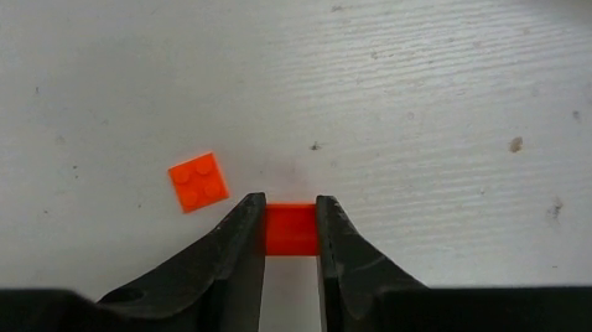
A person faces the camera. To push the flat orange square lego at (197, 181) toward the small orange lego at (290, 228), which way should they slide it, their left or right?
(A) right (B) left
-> B
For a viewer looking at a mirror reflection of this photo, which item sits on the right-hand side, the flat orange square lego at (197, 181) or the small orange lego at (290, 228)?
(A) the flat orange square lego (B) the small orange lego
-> A
